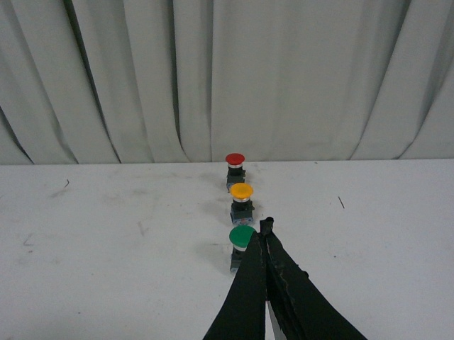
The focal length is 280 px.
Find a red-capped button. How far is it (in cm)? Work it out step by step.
Location: (234, 159)
Edges: (225, 159), (244, 159)
Size in the image = 244 - 225 = 19 px
True size ≈ 3.6 cm
Depth = focal length × true size / size in the image = 280 × 3.6 / 19 = 53.1 cm
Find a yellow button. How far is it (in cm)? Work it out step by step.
Location: (240, 190)
Edges: (230, 191), (252, 191)
Size in the image = 252 - 230 = 22 px
True size ≈ 3.7 cm
Depth = focal length × true size / size in the image = 280 × 3.7 / 22 = 47.1 cm
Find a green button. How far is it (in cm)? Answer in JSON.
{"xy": [240, 235], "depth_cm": 37.1}
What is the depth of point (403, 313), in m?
0.354
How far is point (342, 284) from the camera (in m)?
0.392
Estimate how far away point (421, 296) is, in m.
0.373
